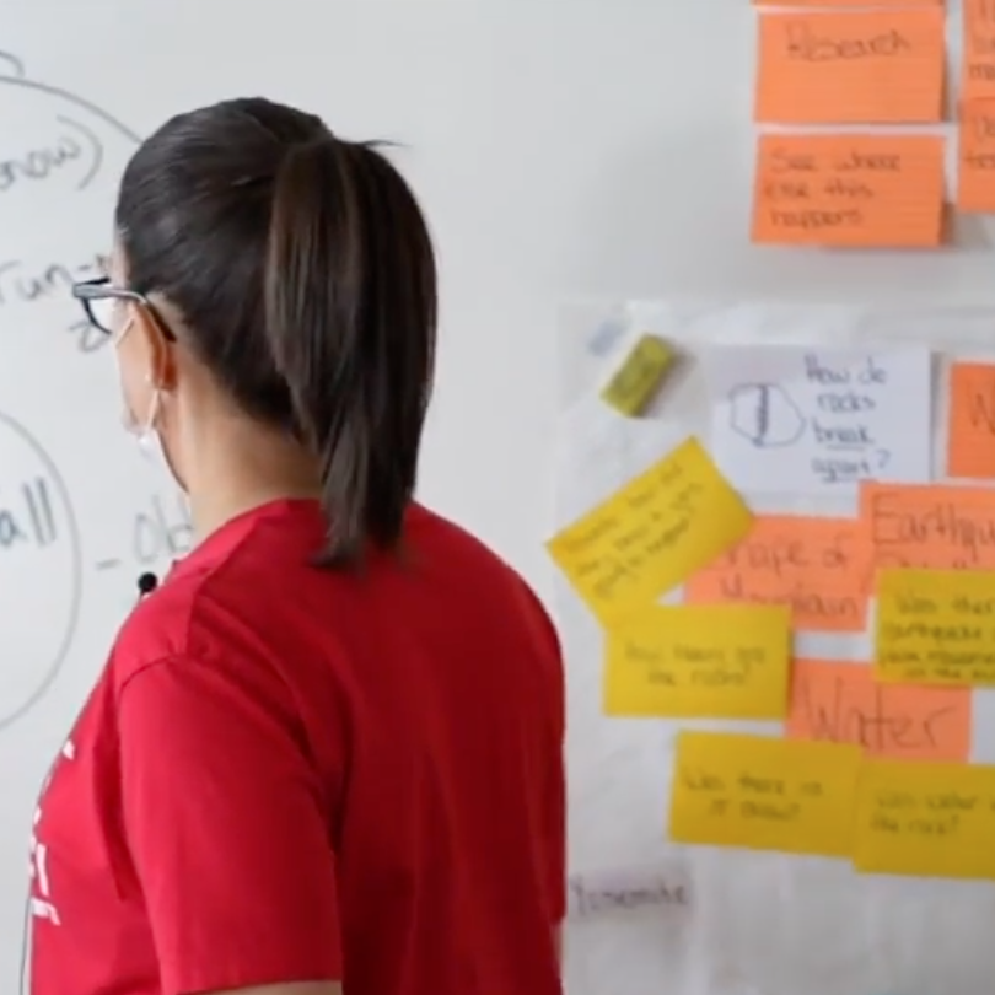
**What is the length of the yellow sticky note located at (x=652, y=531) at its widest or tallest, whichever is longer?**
approx. 13cm

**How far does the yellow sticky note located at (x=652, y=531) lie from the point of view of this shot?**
approx. 224cm

